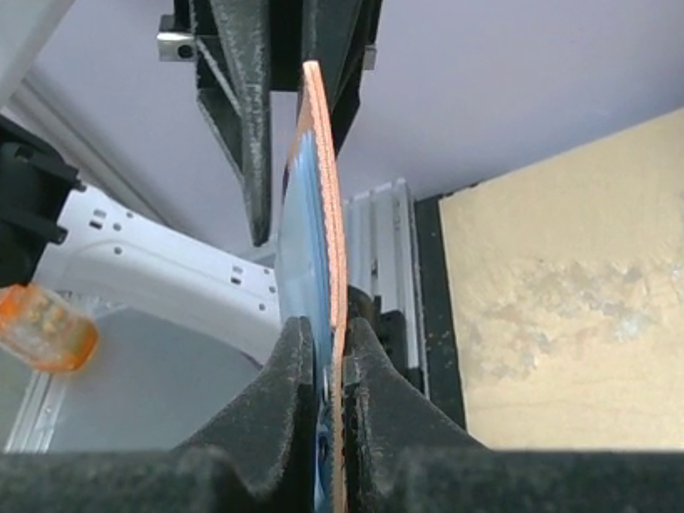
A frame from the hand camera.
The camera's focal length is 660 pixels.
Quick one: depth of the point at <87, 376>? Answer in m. That's 0.871 metres.
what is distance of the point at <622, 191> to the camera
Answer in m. I'd estimate 0.631 metres.
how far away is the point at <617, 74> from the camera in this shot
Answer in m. It's 0.667 metres away.
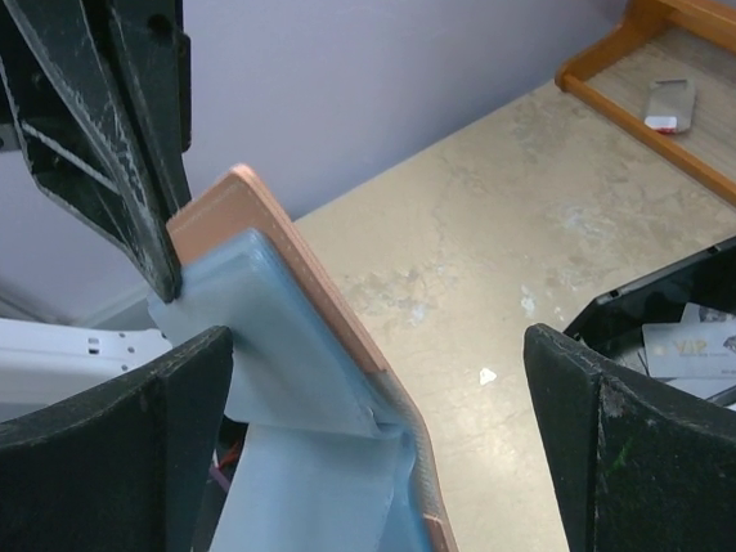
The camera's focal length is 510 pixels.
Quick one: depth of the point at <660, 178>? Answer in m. That's 0.562 metres.
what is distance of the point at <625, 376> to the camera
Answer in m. I'd estimate 0.098 metres.
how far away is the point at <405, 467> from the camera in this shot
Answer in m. It's 0.122 metres away.
